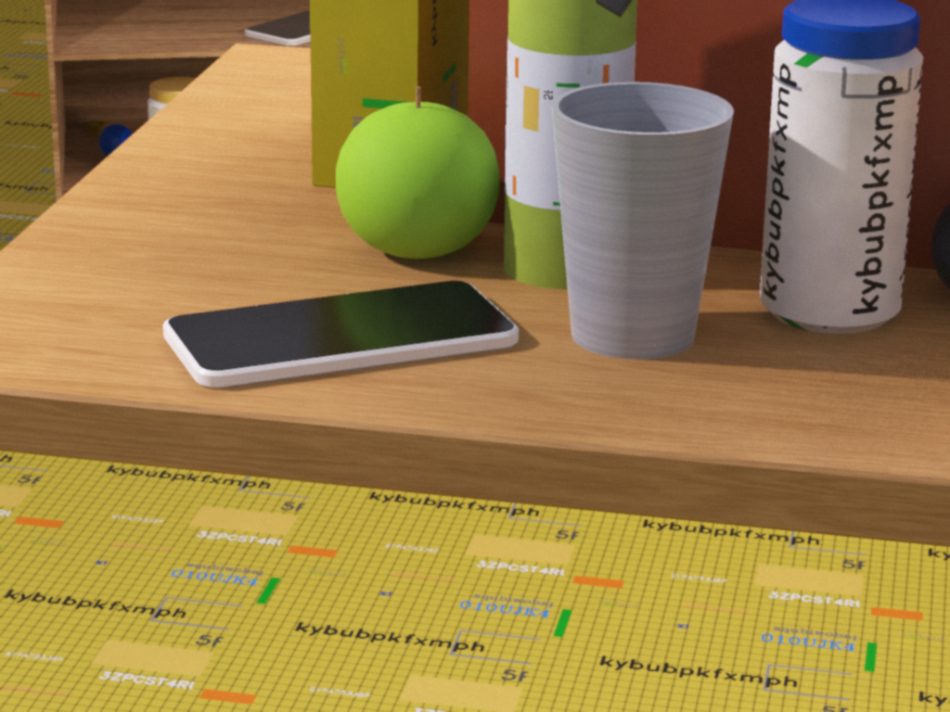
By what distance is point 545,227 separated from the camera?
1.134 meters

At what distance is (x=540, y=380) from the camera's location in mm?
1042

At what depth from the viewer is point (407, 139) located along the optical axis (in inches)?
44.89

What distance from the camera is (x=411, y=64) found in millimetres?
1242

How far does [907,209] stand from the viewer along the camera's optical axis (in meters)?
1.086

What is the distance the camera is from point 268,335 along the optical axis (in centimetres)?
106.4

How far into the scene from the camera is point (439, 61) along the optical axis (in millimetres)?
1286

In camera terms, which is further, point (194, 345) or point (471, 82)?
point (471, 82)

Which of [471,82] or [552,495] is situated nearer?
[552,495]

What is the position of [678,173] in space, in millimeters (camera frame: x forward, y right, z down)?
(1025, 87, -78)

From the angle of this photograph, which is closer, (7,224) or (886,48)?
(886,48)

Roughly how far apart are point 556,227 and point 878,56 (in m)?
0.178

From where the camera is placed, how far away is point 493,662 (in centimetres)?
214.0

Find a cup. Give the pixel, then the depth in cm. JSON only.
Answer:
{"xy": [637, 210], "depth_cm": 103.0}

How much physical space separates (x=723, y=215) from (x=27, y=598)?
1212mm

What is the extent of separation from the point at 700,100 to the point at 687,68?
0.103m

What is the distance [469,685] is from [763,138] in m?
1.019

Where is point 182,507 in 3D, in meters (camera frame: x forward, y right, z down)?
(2.419, -0.295, 0.153)
